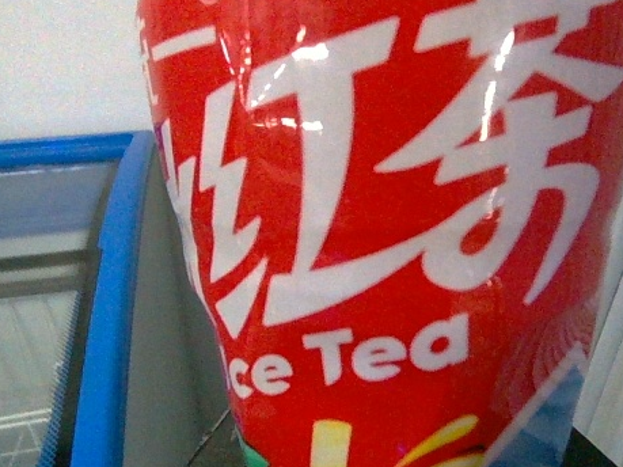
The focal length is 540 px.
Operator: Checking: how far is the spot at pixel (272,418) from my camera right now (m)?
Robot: approx. 0.064 m
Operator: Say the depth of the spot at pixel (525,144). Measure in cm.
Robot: approx. 5.5 cm
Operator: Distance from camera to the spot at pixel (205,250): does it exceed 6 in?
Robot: nope
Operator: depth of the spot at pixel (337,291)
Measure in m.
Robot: approx. 0.060 m
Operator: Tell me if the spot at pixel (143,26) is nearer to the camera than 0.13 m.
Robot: yep
